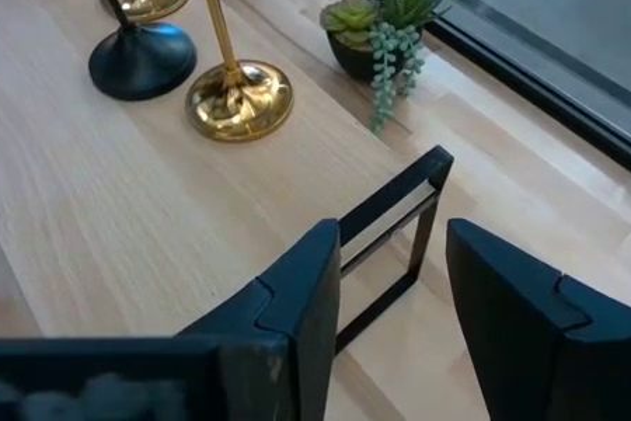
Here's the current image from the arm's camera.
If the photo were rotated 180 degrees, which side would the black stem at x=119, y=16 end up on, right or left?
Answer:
right
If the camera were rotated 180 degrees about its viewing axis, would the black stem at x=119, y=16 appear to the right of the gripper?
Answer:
yes
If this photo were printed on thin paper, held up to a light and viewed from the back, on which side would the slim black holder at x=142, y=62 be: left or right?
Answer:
right
